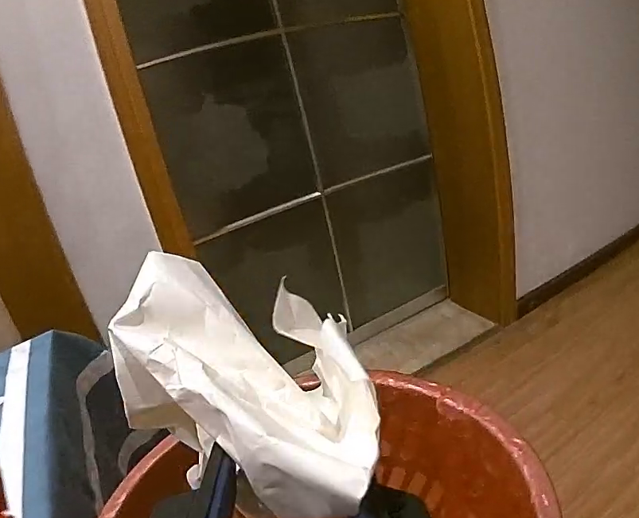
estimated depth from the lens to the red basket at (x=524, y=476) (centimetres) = 23.4
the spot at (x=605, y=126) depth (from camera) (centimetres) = 166.9
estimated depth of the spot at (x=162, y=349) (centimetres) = 12.6
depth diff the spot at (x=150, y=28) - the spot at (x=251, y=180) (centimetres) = -25.0
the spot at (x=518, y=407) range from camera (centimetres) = 125.7
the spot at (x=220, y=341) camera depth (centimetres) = 12.6
